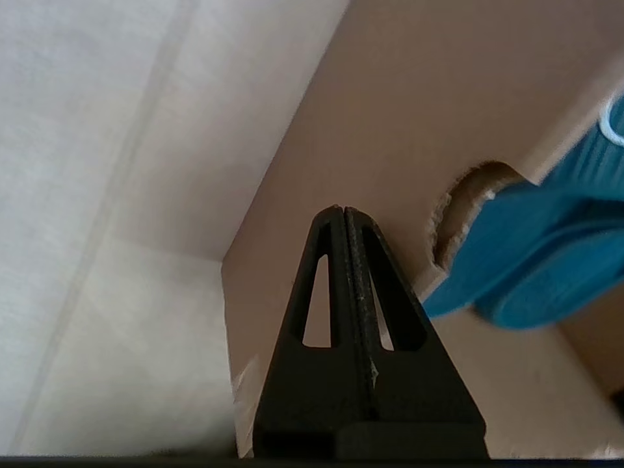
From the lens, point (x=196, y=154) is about 21.4 centimeters away.
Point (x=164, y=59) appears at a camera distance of 18.1 centimeters.
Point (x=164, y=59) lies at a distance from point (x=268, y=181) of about 7.7 centimeters.
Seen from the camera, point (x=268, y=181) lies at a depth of 22.8 centimeters.
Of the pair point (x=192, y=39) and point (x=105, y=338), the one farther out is point (x=105, y=338).
